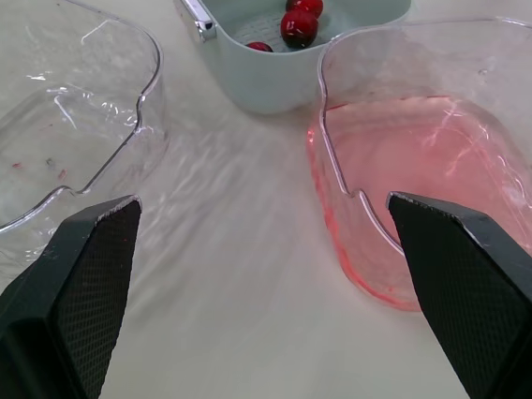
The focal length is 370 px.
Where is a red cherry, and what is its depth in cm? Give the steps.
Location: (300, 23)
Edge pixels: (280, 29), (317, 29)
Span in the image = 317 − 280 = 37 px
True span ≈ 3.0 cm
Depth = focal length × true span ÷ span in the image = 370 × 3.0 ÷ 37 = 30.0 cm
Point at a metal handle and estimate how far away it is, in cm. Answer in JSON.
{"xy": [193, 14], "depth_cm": 24.4}
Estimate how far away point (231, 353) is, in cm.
18.8
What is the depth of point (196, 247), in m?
0.220
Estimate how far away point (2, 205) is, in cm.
23.1
